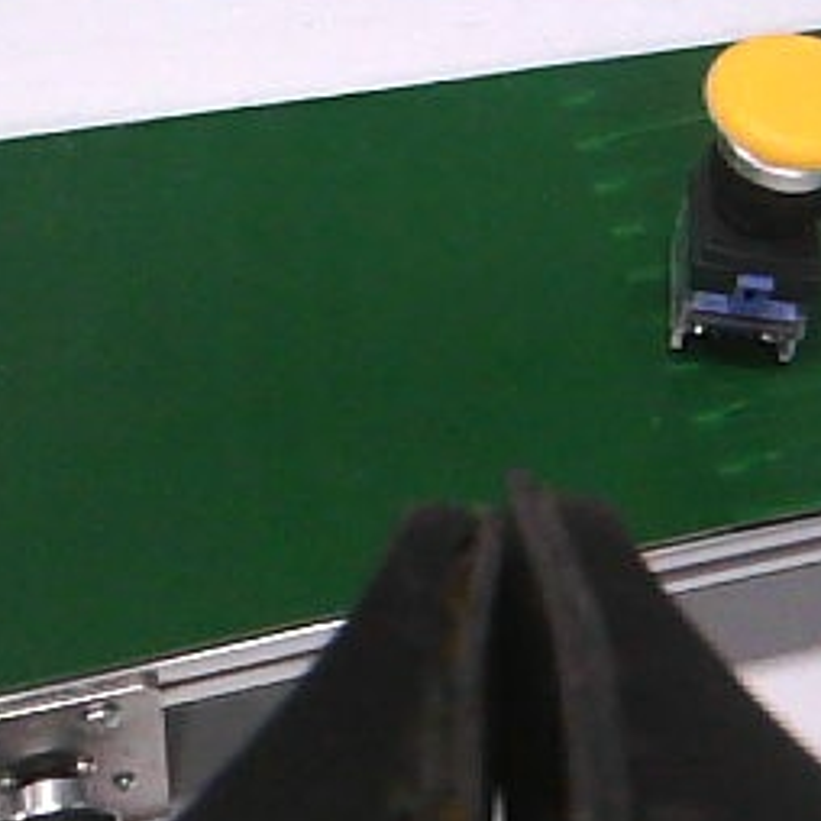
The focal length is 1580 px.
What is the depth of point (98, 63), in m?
0.515
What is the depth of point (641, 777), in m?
0.075
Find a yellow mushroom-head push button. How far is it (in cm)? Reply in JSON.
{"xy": [796, 105], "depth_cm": 32.9}
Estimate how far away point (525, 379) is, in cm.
36.6
